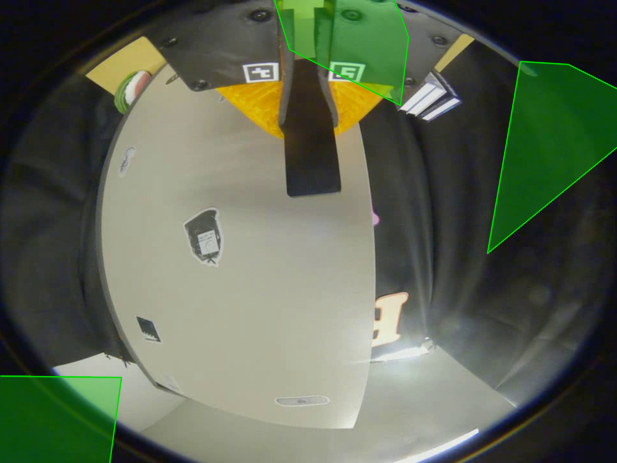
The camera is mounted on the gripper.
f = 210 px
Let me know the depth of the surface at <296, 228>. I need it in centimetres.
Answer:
17.0 cm
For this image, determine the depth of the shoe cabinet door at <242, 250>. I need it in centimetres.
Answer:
17.4 cm
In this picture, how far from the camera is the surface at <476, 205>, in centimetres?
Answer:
53.8 cm
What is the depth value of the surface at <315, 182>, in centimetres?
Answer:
12.4 cm
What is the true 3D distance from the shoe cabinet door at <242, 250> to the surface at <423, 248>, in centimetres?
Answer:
78.3 cm
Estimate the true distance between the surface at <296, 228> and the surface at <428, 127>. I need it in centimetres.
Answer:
83.5 cm
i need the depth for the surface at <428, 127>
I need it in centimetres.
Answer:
64.6 cm
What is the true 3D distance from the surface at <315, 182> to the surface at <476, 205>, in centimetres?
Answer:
70.2 cm
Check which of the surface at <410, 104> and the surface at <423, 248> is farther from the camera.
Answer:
the surface at <423, 248>
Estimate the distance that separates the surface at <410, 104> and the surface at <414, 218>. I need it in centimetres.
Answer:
49.8 cm
